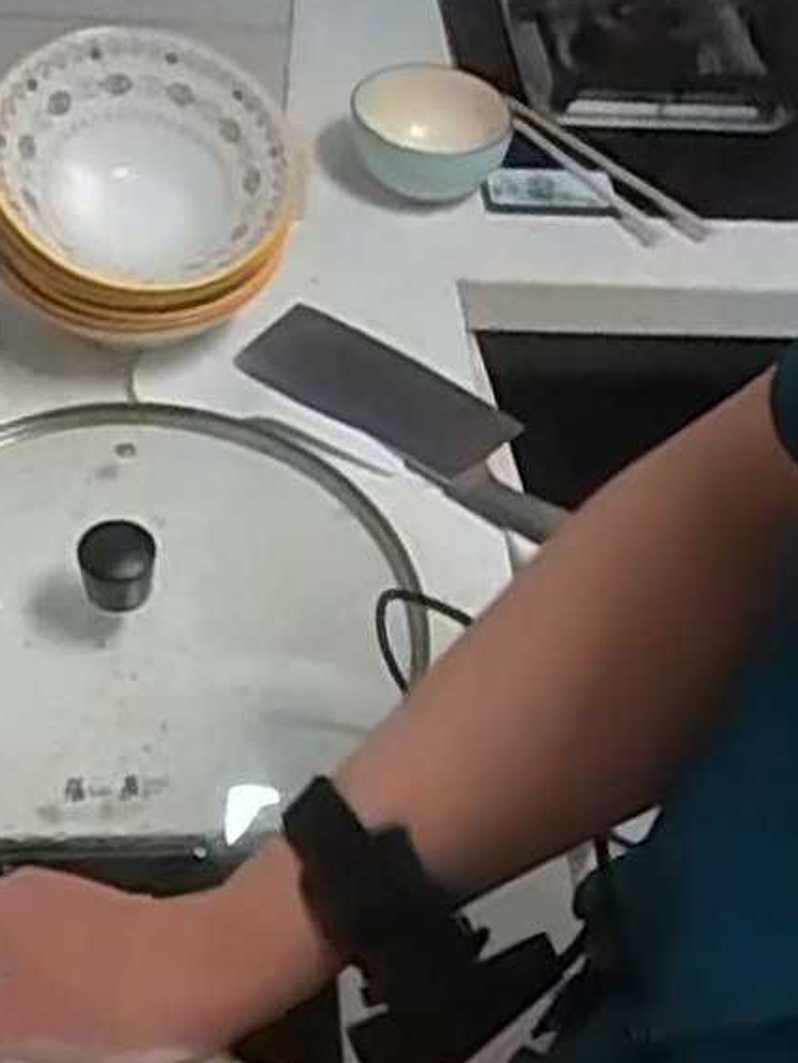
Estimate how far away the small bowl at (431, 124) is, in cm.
101.5
